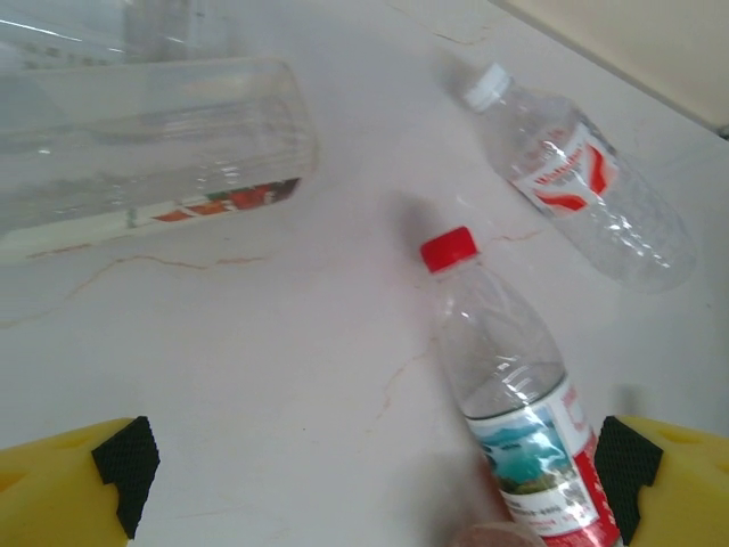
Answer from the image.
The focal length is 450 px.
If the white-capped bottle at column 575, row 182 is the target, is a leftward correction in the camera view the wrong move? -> yes
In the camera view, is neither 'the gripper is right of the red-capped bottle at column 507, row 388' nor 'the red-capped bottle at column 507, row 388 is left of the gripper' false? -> no
